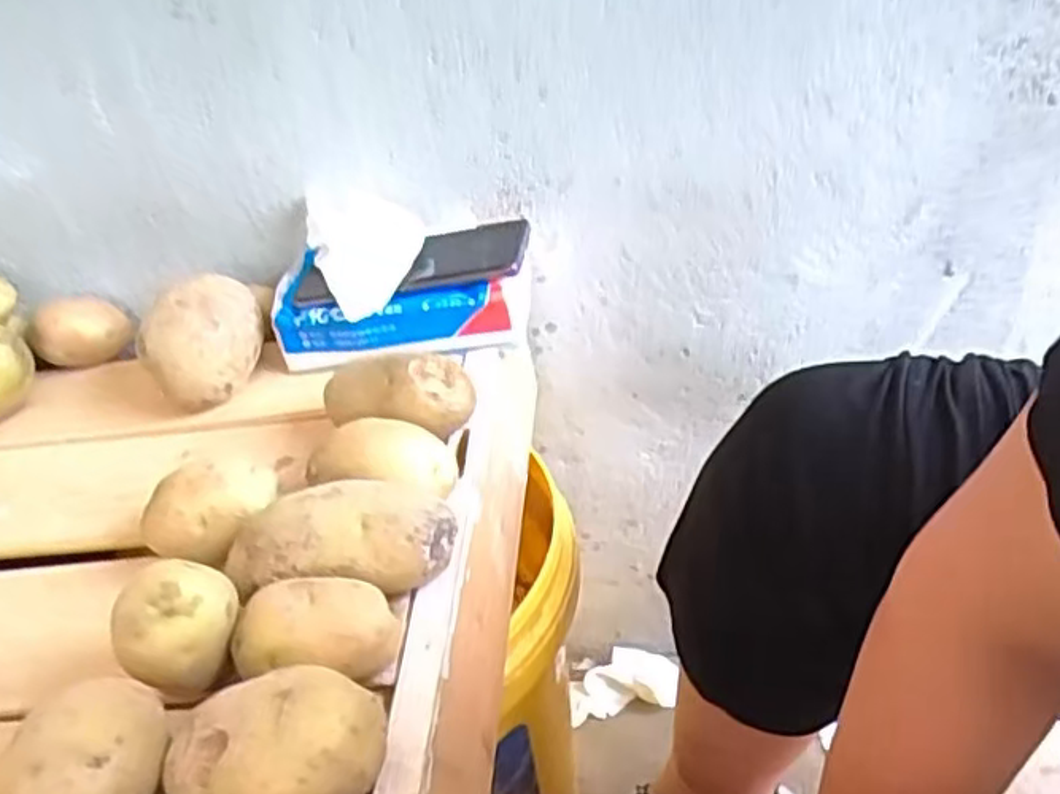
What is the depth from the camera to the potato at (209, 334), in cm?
58.6
